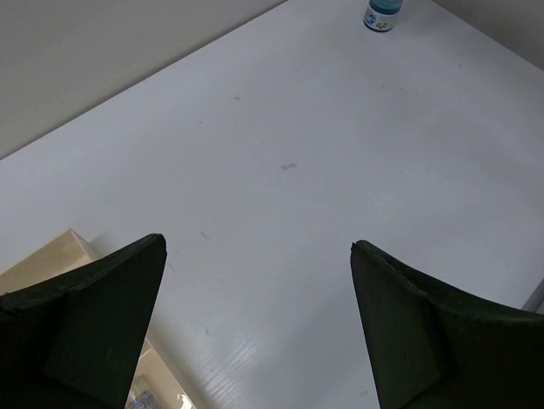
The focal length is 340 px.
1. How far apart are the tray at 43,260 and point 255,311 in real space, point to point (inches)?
11.0 inches
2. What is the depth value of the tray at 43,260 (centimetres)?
42.8 centimetres
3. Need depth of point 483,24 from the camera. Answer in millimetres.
763 millimetres
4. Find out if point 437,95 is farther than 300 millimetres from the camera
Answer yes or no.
yes
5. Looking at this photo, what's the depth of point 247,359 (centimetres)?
43.4 centimetres
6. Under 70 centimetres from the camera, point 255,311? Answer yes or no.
yes
